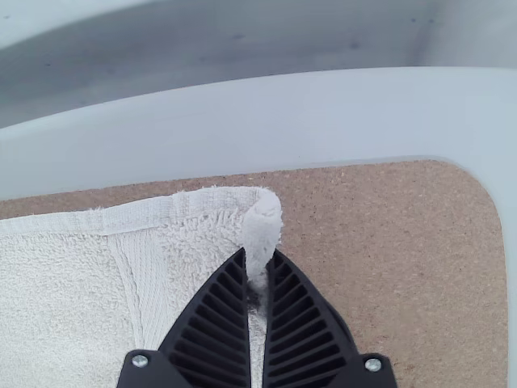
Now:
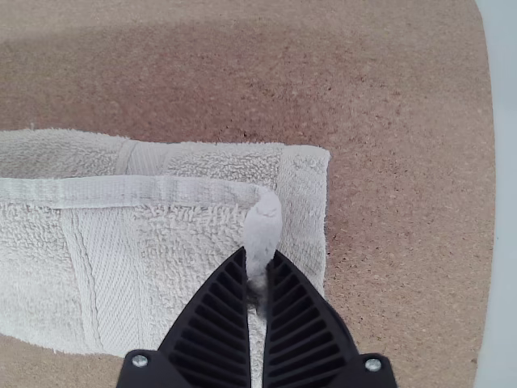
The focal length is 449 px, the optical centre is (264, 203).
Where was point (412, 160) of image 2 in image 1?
out of view
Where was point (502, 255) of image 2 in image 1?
out of view
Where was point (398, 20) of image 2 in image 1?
[409, 272]
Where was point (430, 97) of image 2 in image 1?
[444, 356]
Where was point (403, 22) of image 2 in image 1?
[414, 273]
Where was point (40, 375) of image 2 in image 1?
out of view
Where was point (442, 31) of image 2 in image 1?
[457, 267]
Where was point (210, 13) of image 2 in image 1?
hidden
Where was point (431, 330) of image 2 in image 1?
out of view
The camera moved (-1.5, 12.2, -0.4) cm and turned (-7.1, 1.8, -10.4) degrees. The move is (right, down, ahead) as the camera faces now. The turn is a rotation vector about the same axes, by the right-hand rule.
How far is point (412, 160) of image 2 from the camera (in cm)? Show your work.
In image 1: out of view, so can't triangulate
Estimated depth ≈ 20.7 cm
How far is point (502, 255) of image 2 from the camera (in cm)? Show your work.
In image 1: out of view, so can't triangulate
Estimated depth ≈ 20.0 cm
